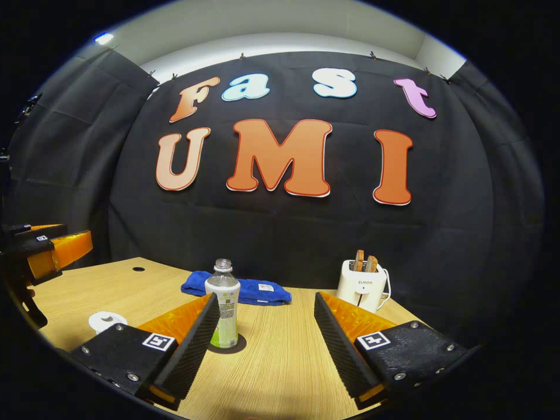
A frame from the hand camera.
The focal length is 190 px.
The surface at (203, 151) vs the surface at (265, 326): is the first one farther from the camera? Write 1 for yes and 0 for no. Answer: 1
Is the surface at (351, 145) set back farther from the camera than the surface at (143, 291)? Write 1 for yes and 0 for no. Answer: 1
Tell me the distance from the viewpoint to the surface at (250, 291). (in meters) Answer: 0.534m.
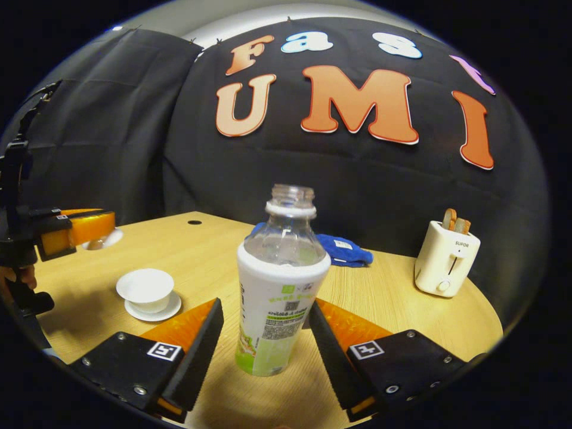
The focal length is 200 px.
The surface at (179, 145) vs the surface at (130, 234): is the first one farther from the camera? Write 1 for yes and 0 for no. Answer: 1
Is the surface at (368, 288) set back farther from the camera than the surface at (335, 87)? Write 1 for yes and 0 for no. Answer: 0
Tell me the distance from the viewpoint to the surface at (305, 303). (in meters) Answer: 0.109m.
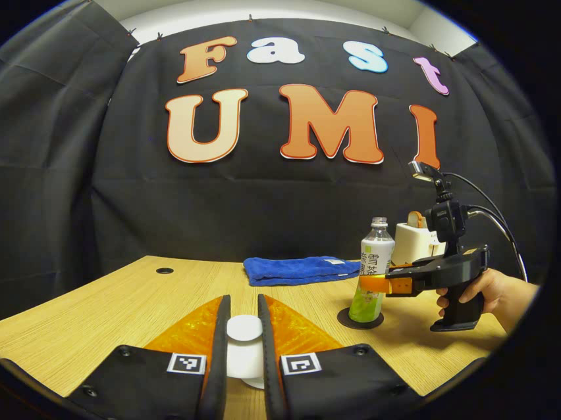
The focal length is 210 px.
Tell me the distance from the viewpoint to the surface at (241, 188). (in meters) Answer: 0.704m.
